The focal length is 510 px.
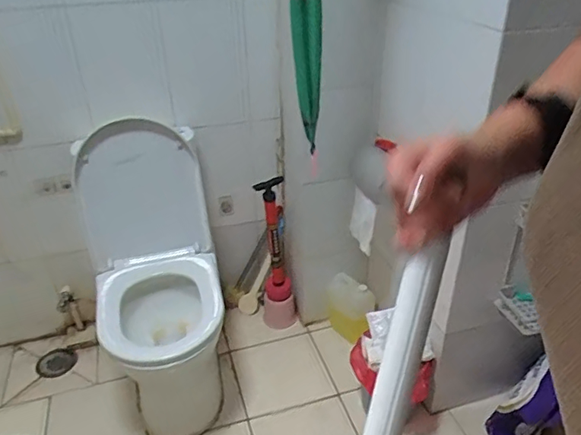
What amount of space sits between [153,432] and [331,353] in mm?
628

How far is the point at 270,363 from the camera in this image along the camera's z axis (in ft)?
5.729

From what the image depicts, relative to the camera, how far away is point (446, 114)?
1604 mm

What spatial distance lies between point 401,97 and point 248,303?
3.059 ft

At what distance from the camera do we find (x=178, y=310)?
1.596 m

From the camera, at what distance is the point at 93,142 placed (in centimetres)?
141.6

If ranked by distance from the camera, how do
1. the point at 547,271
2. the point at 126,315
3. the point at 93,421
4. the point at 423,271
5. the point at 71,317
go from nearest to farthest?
the point at 547,271, the point at 423,271, the point at 126,315, the point at 93,421, the point at 71,317

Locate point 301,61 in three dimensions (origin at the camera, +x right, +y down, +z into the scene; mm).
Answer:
(25, -353, 1147)

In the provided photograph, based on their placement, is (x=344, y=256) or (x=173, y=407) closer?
(x=173, y=407)

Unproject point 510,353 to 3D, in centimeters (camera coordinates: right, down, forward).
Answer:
(64.5, 39.8, 148.6)

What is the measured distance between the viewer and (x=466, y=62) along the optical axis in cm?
158.7

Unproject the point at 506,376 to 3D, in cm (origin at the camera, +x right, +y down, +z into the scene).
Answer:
(63.6, 47.0, 149.6)

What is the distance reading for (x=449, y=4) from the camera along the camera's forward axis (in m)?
1.515

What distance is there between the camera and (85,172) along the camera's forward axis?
1503mm

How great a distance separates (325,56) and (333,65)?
0.053 m

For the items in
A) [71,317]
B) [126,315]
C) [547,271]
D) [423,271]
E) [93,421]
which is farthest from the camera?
[71,317]

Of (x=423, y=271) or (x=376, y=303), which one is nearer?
(x=423, y=271)

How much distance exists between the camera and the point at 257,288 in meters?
1.955

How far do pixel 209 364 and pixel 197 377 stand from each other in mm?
80

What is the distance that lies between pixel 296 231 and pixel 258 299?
313 millimetres

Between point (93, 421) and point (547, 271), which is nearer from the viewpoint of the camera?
point (547, 271)

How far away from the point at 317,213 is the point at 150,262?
2.106 feet

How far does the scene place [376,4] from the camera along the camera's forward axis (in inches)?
54.02
